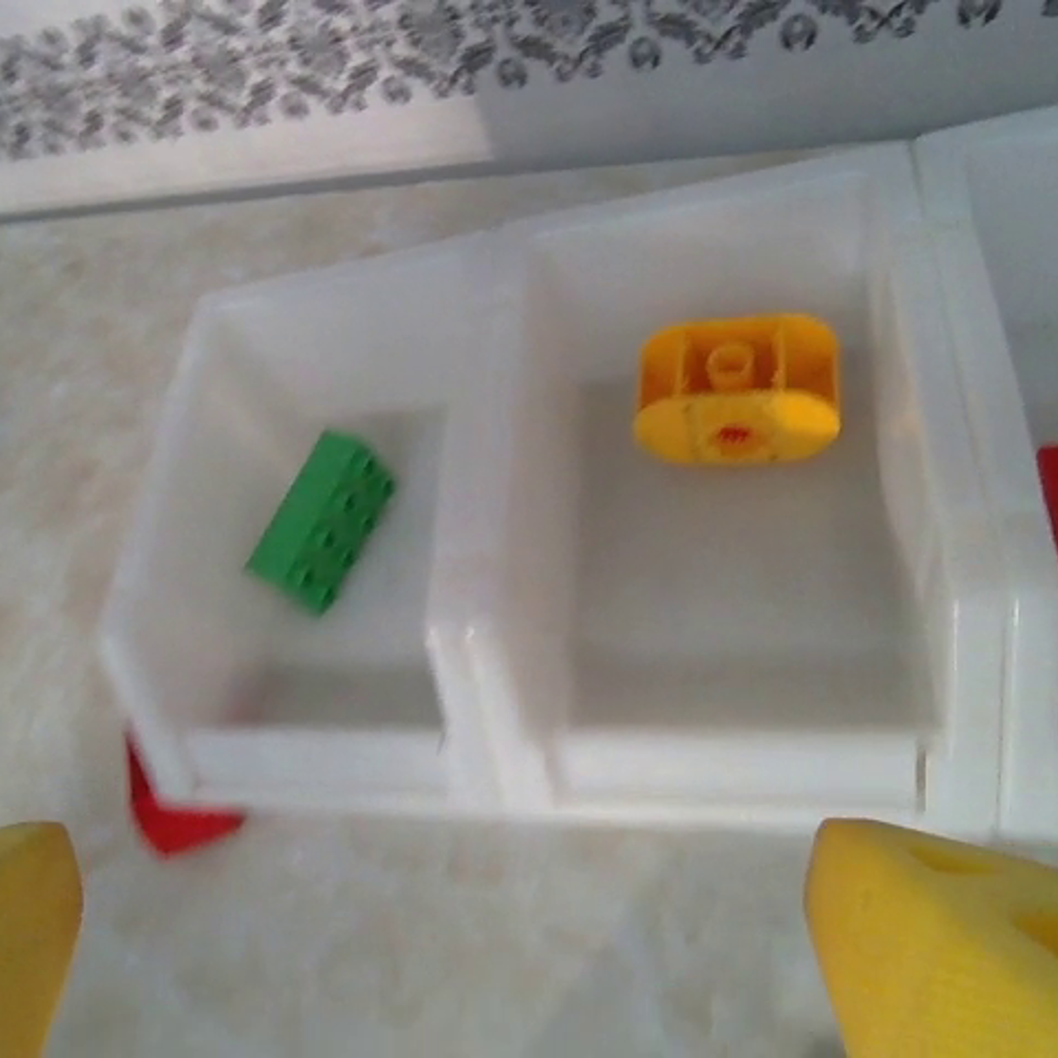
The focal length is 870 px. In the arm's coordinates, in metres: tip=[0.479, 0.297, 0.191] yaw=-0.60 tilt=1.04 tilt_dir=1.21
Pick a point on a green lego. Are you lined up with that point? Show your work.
Green lego: pixel (322, 519)
Going straight down, the gripper lands at: (688, 980)
Error right in the image ≈ -0.103 m
Error up in the image ≈ 0.152 m
Image right, in the arm's axes = (cos(yaw), sin(yaw)) = (cos(-0.60), sin(-0.60)) = (0.825, -0.565)
Image up, in the arm's axes = (-sin(yaw), cos(yaw)) = (0.565, 0.825)
Move = error right × image right + error up × image up = -0.103 × (0.825, -0.565) + 0.152 × (0.565, 0.825) = (0.001, 0.184) m
Goal = tip + move = (0.479, 0.297) + (0.001, 0.184) = (0.480, 0.481) m
Distance to move = √(0.001² + 0.184²) = 0.184 m
Lined up (within 0.02 m)? 0.184 ≥ 0.02, so no
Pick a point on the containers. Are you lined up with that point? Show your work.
Containers: pixel (494, 664)
Going straight down, the gripper lands at: (688, 980)
Error right in the image ≈ -0.029 m
Error up in the image ≈ 0.070 m
Image right, in the arm's axes = (cos(yaw), sin(yaw)) = (cos(-0.60), sin(-0.60)) = (0.825, -0.565)
Image up, in the arm's axes = (-sin(yaw), cos(yaw)) = (0.565, 0.825)
Move = error right × image right + error up × image up = -0.029 × (0.825, -0.565) + 0.070 × (0.565, 0.825) = (0.016, 0.074) m
Goal = tip + move = (0.479, 0.297) + (0.016, 0.074) = (0.495, 0.371) m
Distance to move = √(0.016² + 0.074²) = 0.076 m
Lined up (within 0.02 m)? 0.076 ≥ 0.02, so no
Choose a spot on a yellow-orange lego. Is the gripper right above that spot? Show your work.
Yellow-orange lego: pixel (737, 391)
Going straight down, the gripper lands at: (688, 980)
Error right in the image ≈ 0.045 m
Error up in the image ≈ 0.159 m
Image right, in the arm's axes = (cos(yaw), sin(yaw)) = (cos(-0.60), sin(-0.60)) = (0.825, -0.565)
Image up, in the arm's axes = (-sin(yaw), cos(yaw)) = (0.565, 0.825)
Move = error right × image right + error up × image up = 0.045 × (0.825, -0.565) + 0.159 × (0.565, 0.825) = (0.127, 0.106) m
Goal = tip + move = (0.479, 0.297) + (0.127, 0.106) = (0.606, 0.403) m
Distance to move = √(0.127² + 0.106²) = 0.165 m
Lined up (within 0.02 m)? 0.165 ≥ 0.02, so no
